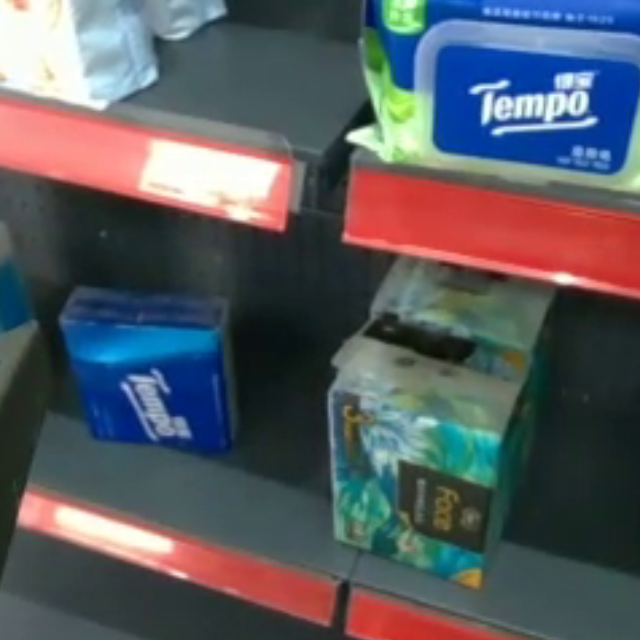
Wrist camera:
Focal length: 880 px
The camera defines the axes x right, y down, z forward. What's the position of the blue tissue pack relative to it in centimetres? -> (-15.5, -5.0, 77.3)
